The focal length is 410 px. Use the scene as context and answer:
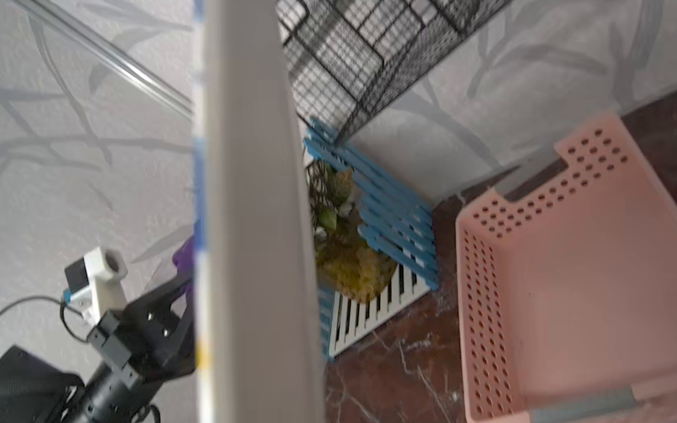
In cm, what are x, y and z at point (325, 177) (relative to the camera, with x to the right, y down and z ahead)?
(-2.6, -4.8, 66.8)

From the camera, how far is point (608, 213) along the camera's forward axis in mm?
494

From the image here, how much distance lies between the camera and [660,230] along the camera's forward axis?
1.425ft

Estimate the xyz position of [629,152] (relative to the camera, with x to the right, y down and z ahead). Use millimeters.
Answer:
(318, -57, 490)

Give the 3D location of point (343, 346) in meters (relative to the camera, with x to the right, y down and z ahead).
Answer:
(0.005, 0.255, 0.803)

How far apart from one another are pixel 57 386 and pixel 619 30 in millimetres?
702

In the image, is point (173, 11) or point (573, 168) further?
point (173, 11)

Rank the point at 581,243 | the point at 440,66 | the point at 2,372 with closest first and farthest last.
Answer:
the point at 2,372, the point at 581,243, the point at 440,66

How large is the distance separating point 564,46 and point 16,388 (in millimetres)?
700

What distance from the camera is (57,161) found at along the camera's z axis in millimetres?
753

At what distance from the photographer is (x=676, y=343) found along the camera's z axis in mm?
371

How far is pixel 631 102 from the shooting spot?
59.0 centimetres

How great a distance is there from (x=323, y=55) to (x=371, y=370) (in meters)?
0.507

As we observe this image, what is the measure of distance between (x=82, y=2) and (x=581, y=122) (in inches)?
34.95

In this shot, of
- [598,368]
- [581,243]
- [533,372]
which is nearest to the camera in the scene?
[598,368]

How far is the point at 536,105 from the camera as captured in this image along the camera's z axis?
64.3 cm

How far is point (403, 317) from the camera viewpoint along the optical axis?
71.2 cm

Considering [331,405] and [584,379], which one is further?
[331,405]

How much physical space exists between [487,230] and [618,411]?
0.298 meters

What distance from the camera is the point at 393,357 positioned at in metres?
0.674

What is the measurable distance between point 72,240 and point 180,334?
21.31 inches

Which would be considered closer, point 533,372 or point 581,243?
point 533,372

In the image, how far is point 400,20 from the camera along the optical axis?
22.07 inches
